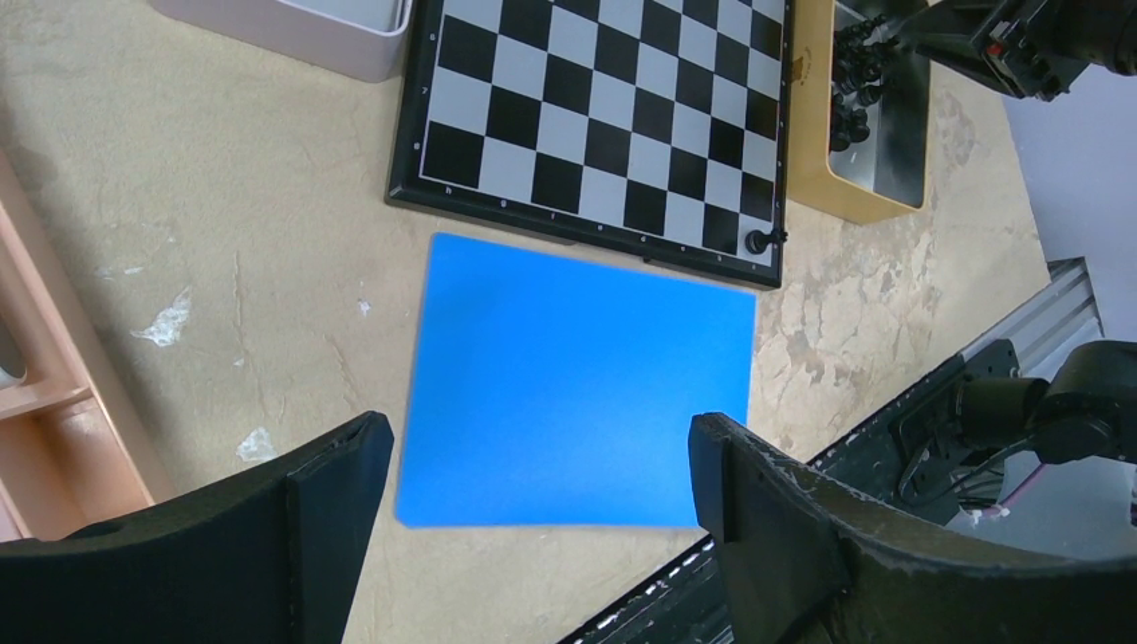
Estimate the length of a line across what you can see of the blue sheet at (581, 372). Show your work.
Actual size ≈ 15.8 cm
Edge pixels: (561, 523), (597, 265)
Apparent size = √((597 − 561)² + (523 − 265)²) = 260 px
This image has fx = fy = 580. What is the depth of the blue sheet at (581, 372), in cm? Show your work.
Depth = focal length × actual size / apparent size = 580 × 15.8 / 260 = 35.2 cm
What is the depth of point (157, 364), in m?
0.26
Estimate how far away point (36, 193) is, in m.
0.24
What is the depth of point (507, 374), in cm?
33.3
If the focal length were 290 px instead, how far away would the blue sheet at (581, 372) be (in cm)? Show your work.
Depth = focal length × actual size / apparent size = 290 × 15.8 / 260 = 17.6 cm
